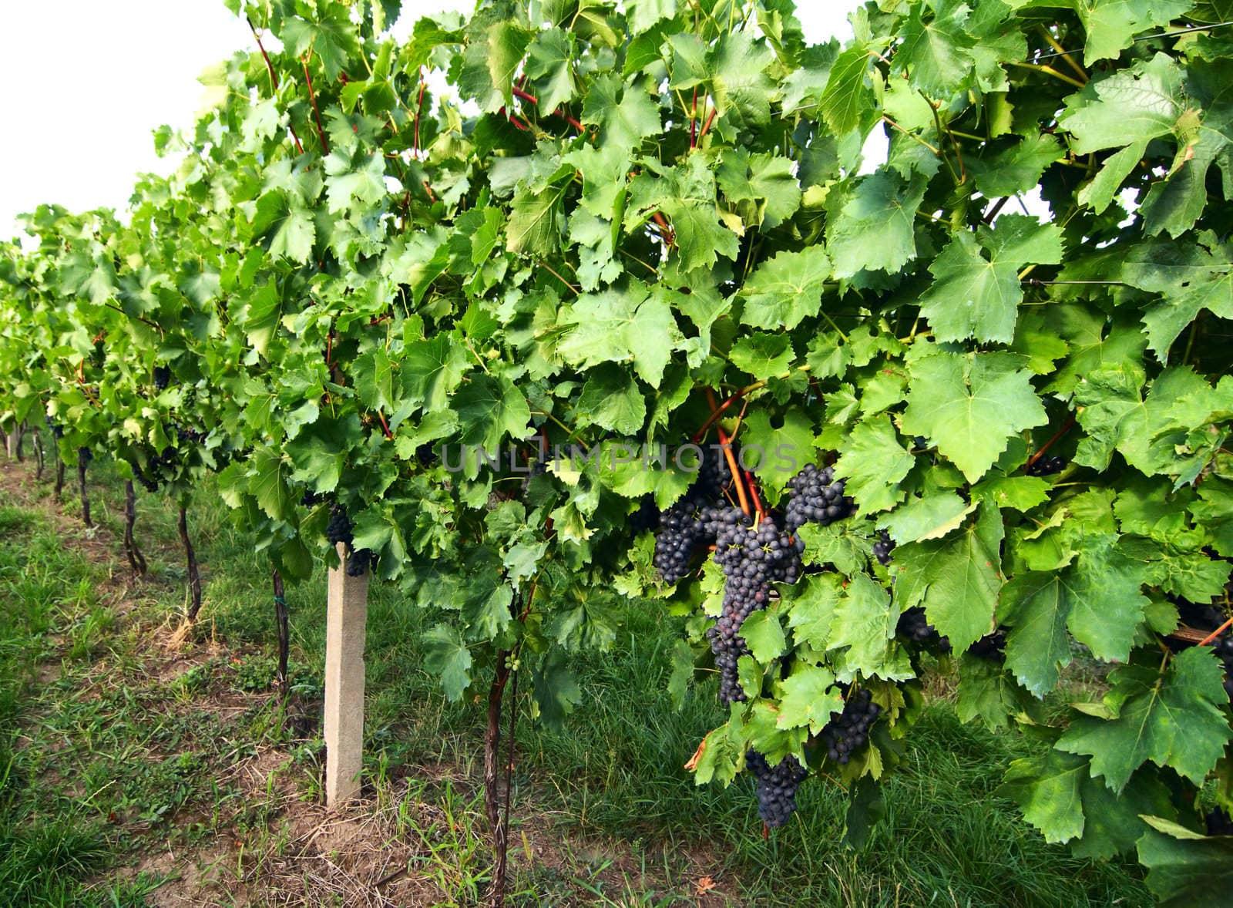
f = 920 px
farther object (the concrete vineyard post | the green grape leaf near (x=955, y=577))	the concrete vineyard post
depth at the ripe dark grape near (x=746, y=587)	1003 millimeters
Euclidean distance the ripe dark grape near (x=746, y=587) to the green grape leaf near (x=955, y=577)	220 millimeters
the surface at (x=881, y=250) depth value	881 millimeters
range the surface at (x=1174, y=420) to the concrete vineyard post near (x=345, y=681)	1563 millimeters
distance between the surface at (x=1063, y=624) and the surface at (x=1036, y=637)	26 millimeters
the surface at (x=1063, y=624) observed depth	836 millimeters
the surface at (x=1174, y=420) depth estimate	796 millimeters
